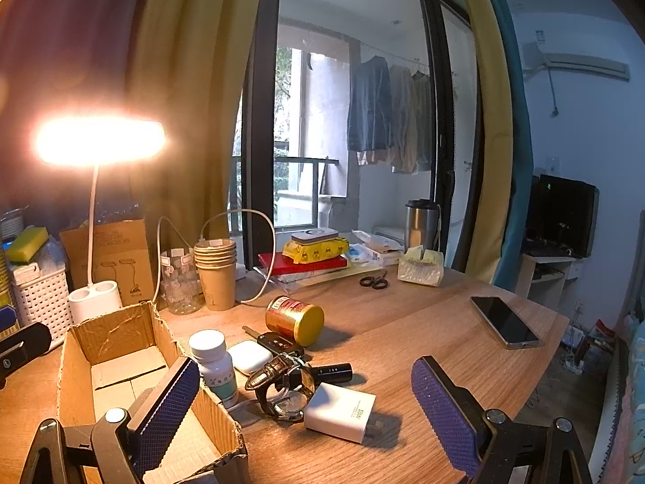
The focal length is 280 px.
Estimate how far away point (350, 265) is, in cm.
63.3
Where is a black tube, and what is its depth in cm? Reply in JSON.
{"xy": [333, 370], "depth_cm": 28.9}
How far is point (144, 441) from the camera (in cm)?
6.1
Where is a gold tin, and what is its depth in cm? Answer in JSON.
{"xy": [295, 320], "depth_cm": 34.5}
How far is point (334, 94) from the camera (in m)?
2.03
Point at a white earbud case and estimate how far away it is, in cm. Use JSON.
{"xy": [250, 355], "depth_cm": 31.4}
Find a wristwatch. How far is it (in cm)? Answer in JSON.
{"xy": [286, 391], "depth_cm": 26.4}
